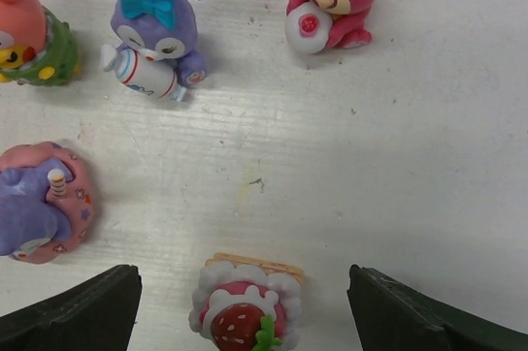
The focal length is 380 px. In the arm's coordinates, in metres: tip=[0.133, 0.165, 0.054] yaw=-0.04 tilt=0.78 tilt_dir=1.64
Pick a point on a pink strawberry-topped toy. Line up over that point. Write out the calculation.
Pink strawberry-topped toy: at (246, 318)
Where the gripper would land: (250, 235)
Gap right in the picture ~ 0.004 m
Gap up in the picture ~ -0.022 m
Picture right, in the arm's axes = (cos(yaw), sin(yaw)) = (cos(-0.04), sin(-0.04)) = (0.999, -0.040)
Picture up, in the arm's axes = (-sin(yaw), cos(yaw)) = (0.040, 0.999)
Move = gap right * picture right + gap up * picture up = 0.004 * (0.999, -0.040) + (-0.022) * (0.040, 0.999) = (0.003, -0.022) m
New position = tip + move = (0.133, 0.165) + (0.003, -0.022) = (0.136, 0.143) m
Length of the move = sqrt(0.003**2 + (-0.022)**2) = 0.022 m
Lined up already (within 0.02 m)? 0.022 >= 0.02, so no
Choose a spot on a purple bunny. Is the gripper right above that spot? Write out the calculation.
Purple bunny: at (155, 37)
Where the gripper would land: (250, 235)
Gap right in the picture ~ -0.036 m
Gap up in the picture ~ 0.089 m
Picture right, in the arm's axes = (cos(yaw), sin(yaw)) = (cos(-0.04), sin(-0.04)) = (0.999, -0.040)
Picture up, in the arm's axes = (-sin(yaw), cos(yaw)) = (0.040, 0.999)
Move = gap right * picture right + gap up * picture up = -0.036 * (0.999, -0.040) + 0.089 * (0.040, 0.999) = (-0.032, 0.090) m
New position = tip + move = (0.133, 0.165) + (-0.032, 0.090) = (0.101, 0.255) m
Length of the move = sqrt((-0.032)**2 + 0.090**2) = 0.096 m
Lined up (within 0.02 m)? 0.096 >= 0.02, so no
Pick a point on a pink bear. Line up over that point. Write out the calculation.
Pink bear: at (325, 13)
Where the gripper would land: (250, 235)
Gap right in the picture ~ 0.035 m
Gap up in the picture ~ 0.102 m
Picture right, in the arm's axes = (cos(yaw), sin(yaw)) = (cos(-0.04), sin(-0.04)) = (0.999, -0.040)
Picture up, in the arm's axes = (-sin(yaw), cos(yaw)) = (0.040, 0.999)
Move = gap right * picture right + gap up * picture up = 0.035 * (0.999, -0.040) + 0.102 * (0.040, 0.999) = (0.039, 0.100) m
New position = tip + move = (0.133, 0.165) + (0.039, 0.100) = (0.172, 0.265) m
Length of the move = sqrt(0.039**2 + 0.100**2) = 0.107 m
Lined up already (within 0.02 m)? 0.107 >= 0.02, so no
